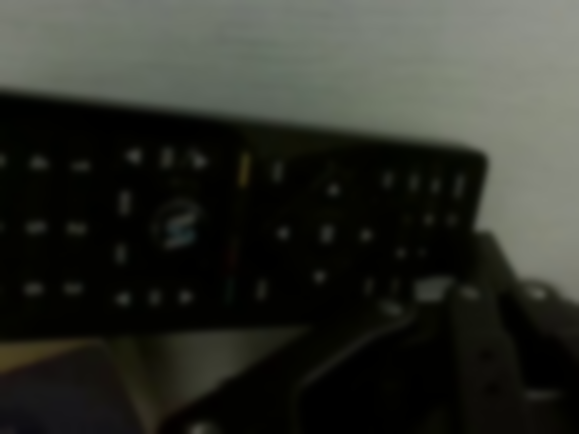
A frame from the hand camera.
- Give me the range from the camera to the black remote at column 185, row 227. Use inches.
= 6.0
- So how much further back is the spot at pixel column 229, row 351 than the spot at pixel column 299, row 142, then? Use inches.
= 1.8
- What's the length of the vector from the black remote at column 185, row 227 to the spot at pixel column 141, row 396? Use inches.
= 2.4
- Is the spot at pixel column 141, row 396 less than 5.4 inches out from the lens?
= no
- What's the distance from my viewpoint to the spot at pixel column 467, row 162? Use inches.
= 6.3
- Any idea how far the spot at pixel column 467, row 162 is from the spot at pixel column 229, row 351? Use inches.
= 4.0
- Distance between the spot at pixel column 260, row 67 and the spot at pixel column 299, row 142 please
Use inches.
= 1.5
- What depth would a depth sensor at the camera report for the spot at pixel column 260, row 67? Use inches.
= 6.9
